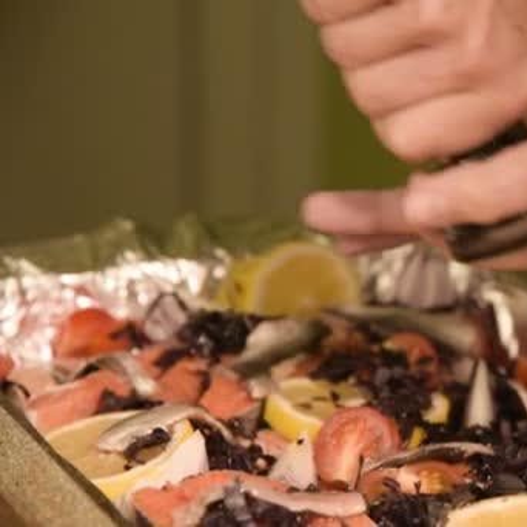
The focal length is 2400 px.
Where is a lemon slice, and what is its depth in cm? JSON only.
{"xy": [108, 461], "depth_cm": 102.9}
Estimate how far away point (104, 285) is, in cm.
123.9
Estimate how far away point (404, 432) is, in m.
1.076
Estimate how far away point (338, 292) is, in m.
1.258
